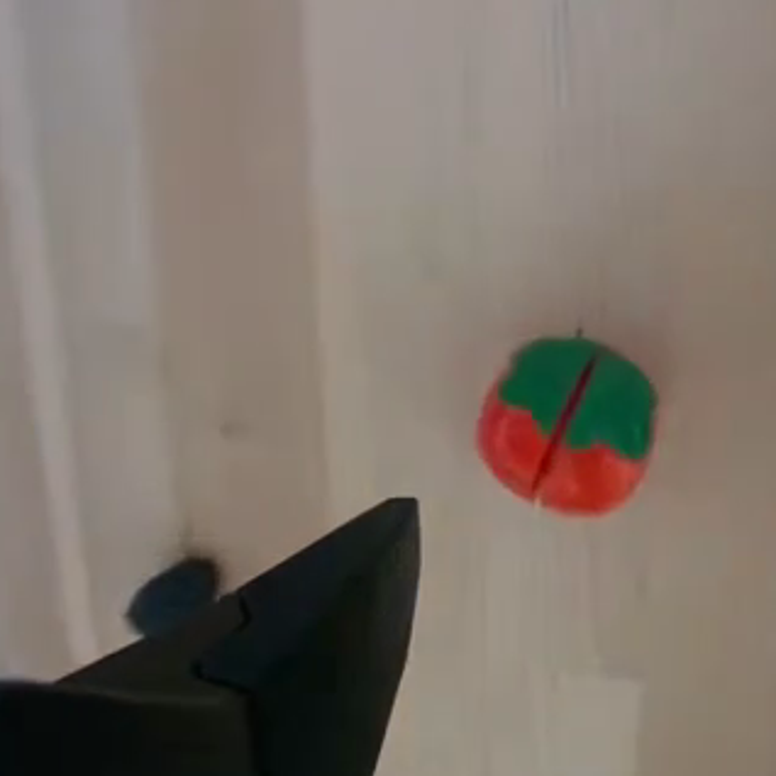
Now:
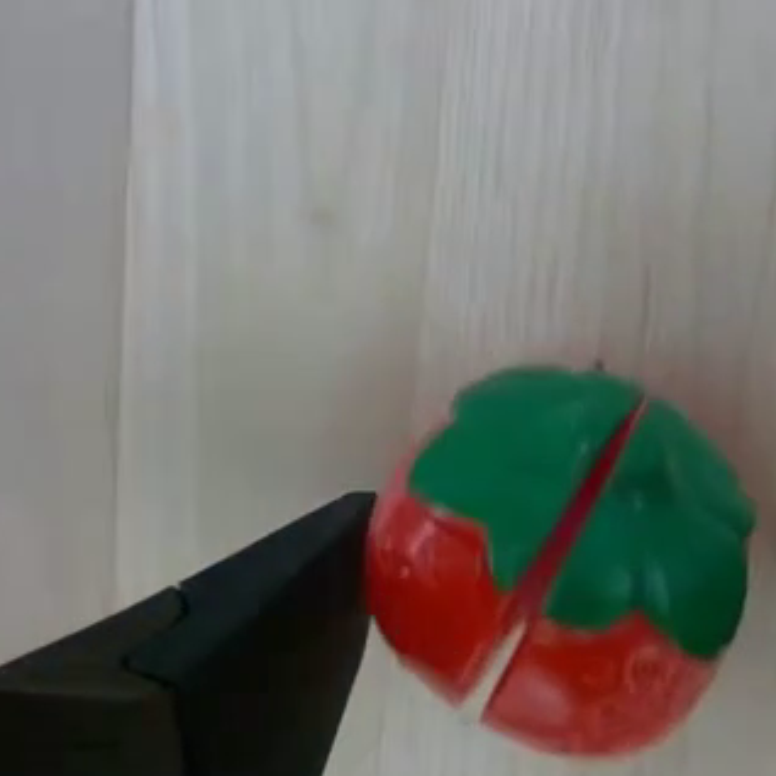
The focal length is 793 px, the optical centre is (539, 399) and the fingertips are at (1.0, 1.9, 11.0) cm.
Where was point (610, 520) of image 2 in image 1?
[587, 410]
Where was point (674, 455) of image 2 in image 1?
[615, 380]
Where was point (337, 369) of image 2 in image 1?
[443, 346]
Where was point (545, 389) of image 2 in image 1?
[554, 349]
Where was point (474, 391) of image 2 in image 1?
[519, 350]
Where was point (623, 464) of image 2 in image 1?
[591, 385]
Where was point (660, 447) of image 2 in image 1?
[608, 377]
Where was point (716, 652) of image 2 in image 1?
[642, 457]
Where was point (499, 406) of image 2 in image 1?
[534, 359]
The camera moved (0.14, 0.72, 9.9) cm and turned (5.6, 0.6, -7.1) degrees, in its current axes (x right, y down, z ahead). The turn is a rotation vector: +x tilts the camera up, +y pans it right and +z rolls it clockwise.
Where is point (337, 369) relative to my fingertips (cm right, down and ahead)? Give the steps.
Same point in image 1: (443, 346)
Lens distortion: small
Without the rotation = (443, 346) rotated by (-5.6, -0.6, 7.1) degrees = (437, 411)
Shift in x = 437 − 337 = 100 px
Pixels from centre = 437 − 539 = -102 px
Depth = (focal length × move right − pixels from centre × move ahead) / shift = (793 × 0.14 − (-102) × 9.9) / 100 = (111.02 − (-1009.8)) / 100 = 1120.82 / 100 = 11.2 cm
Right of the camera = (x − centre x) × depth / focal length = (337 − 539) × 11.2 / 793 = -2.9 cm
Down from the camera = (y − centre y) × depth / focal length = (369 − 399) × 11.2 / 793 = -0.4 cm
Offset = (right, down, depth) − fingertips = (-2.9, -0.4, 11.2) − (1.0, 1.9, 11.0) = (-3.9, -2.3, 0.2) cm
Is that point where the fingertips would close? no
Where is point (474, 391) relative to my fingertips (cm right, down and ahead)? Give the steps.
Same point in image 1: (519, 350)
Lens distortion: small
Without the rotation = (519, 350) rotated by (-5.6, -0.6, 7.1) degrees = (512, 425)
Shift in x = 512 − 474 = 38 px
Pixels from centre = 512 − 539 = -27 px
Depth = (focal length × move right − pixels from centre × move ahead) / shift = (793 × 0.14 − (-27) × 9.9) / 38 = (111.02 − (-267.3)) / 38 = 378.32 / 38 = 10.0 cm
Right of the camera = (x − centre x) × depth / focal length = (474 − 539) × 10.0 / 793 = -0.8 cm
Down from the camera = (y − centre y) × depth / focal length = (391 − 399) × 10.0 / 793 = -0.1 cm
Offset = (right, down, depth) − fingertips = (-0.8, -0.1, 10.0) − (1.0, 1.9, 11.0) = (-1.8, -2.0, -1.0) cm
Is that point where the fingertips would close? no
